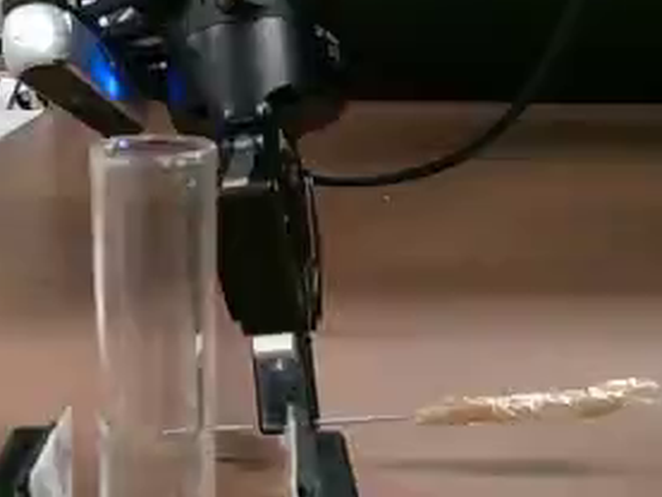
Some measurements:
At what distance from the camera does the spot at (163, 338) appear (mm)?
134 mm
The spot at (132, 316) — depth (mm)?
133 mm
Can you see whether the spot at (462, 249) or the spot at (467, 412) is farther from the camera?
The spot at (462, 249)
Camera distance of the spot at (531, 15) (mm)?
1309 mm
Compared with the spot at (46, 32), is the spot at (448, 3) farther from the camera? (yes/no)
Yes
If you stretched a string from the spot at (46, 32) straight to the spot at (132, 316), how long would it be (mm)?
211 mm
